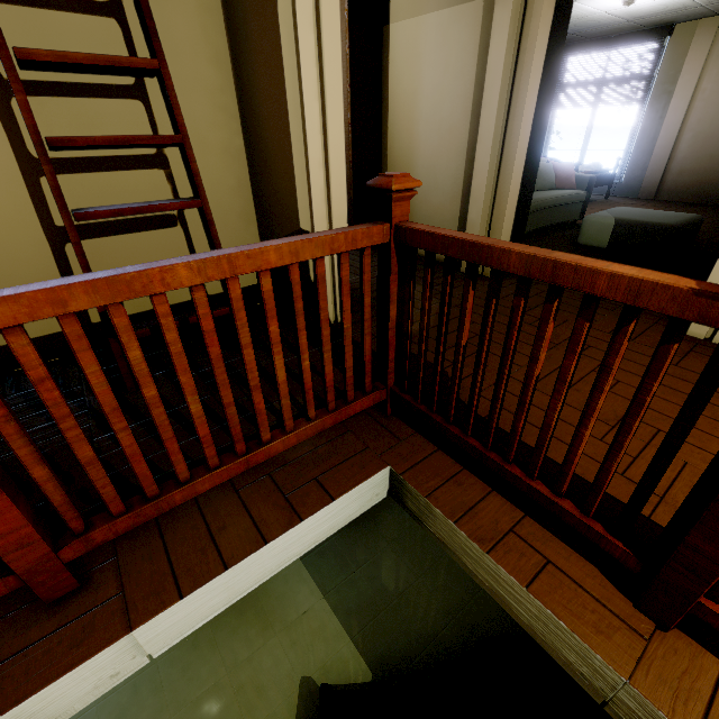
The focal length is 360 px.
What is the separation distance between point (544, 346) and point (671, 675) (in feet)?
2.98

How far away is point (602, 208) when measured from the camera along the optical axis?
6637 mm

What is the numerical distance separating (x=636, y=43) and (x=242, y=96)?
840 centimetres

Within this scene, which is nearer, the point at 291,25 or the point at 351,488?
the point at 351,488

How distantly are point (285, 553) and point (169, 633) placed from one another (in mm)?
413

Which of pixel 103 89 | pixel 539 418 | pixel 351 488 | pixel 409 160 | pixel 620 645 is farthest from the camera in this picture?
pixel 409 160

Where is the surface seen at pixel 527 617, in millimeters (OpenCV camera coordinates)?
(541, 830, 1157)

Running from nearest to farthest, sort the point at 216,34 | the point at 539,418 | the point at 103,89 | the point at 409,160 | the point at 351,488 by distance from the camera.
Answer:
the point at 351,488 → the point at 539,418 → the point at 103,89 → the point at 216,34 → the point at 409,160

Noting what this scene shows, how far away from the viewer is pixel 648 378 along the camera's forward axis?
2.84 feet

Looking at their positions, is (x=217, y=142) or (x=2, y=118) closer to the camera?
(x=2, y=118)

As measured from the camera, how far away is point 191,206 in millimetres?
1938

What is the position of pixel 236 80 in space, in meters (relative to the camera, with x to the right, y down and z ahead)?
(-0.80, -1.81, 2.33)

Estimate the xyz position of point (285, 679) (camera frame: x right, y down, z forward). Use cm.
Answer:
(-68, 293, 330)

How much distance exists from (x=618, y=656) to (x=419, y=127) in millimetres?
4180

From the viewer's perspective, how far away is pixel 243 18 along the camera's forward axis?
6.67 feet

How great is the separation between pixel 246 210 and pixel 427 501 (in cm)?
243

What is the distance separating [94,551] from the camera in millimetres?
1255

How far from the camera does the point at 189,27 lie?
2.12 metres

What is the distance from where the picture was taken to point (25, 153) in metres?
1.93

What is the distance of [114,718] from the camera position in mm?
3098

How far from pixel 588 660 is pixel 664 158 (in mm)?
9361

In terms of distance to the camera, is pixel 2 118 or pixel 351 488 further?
pixel 2 118

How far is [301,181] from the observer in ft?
7.19
